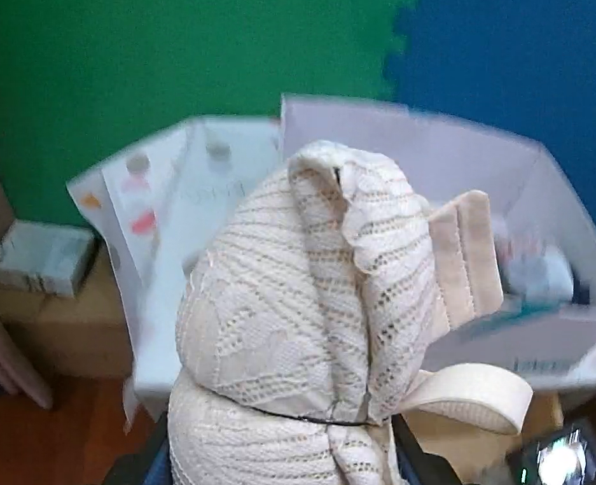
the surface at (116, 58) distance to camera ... 476 millimetres.
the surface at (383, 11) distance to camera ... 457 millimetres.
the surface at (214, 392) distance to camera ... 88 millimetres.
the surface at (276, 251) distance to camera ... 89 millimetres.
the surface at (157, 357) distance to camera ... 288 millimetres.
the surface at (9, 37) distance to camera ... 406 millimetres.
